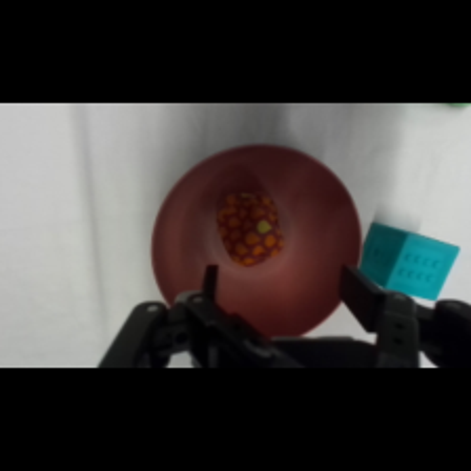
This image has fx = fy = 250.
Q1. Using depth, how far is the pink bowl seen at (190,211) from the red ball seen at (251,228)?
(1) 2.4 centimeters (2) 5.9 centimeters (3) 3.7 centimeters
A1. 2

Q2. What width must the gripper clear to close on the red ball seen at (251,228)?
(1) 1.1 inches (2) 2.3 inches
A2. 2

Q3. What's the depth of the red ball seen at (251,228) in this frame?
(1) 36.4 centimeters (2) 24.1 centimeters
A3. 2

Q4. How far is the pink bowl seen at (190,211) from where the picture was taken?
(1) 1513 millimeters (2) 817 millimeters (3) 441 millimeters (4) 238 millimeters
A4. 4

